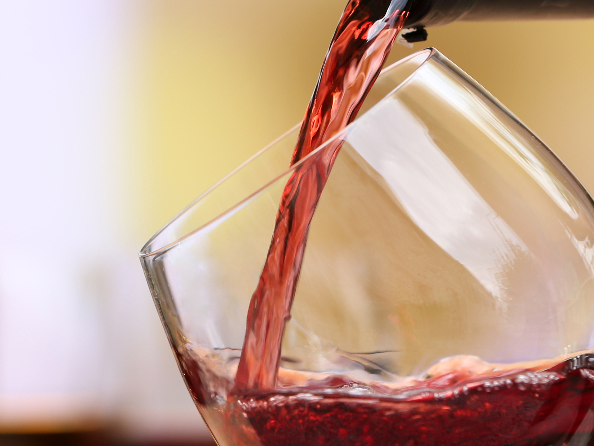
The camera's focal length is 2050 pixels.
[request] What is the longest dimension of the wine glass rim at (335, 138)?
[reply] Best guess, 8.4 centimetres.
[request] Need depth of the red wine in glass at (438, 445) from the camera.
[reply] Maybe 46.8 centimetres.
